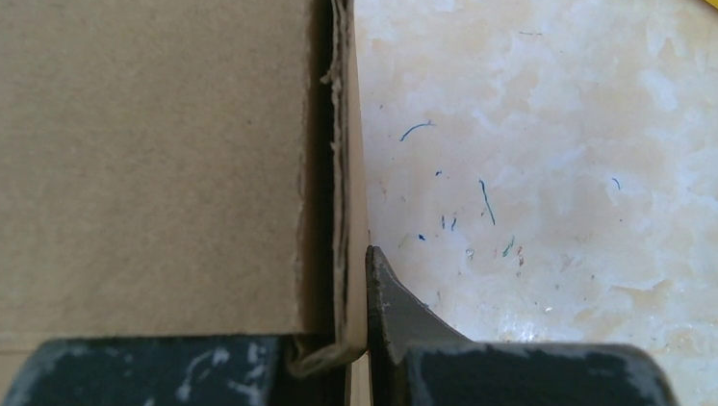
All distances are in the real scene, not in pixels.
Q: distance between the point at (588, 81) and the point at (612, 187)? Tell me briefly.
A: Looks like 5.9 centimeters.
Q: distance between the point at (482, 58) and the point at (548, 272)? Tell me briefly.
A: Looks like 12.1 centimeters.
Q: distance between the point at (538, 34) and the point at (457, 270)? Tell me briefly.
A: Looks like 14.0 centimeters.
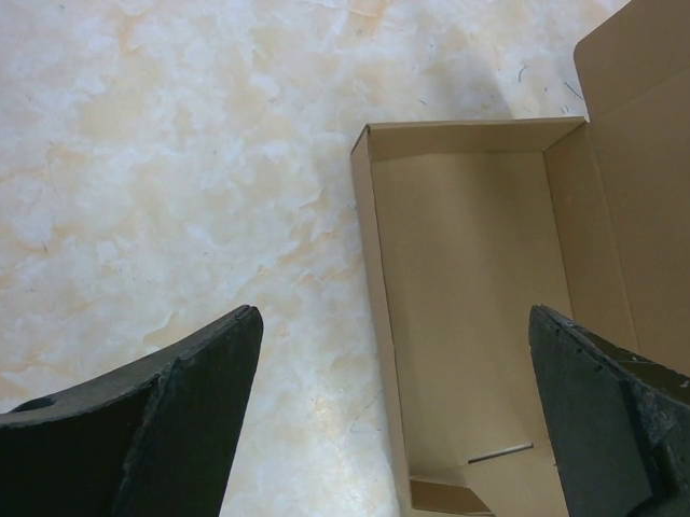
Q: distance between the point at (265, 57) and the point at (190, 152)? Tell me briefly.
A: Looks like 10.2 centimeters.
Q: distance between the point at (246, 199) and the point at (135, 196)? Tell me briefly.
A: Looks like 8.1 centimeters.
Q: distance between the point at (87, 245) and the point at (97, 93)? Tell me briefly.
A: Looks like 11.8 centimeters.
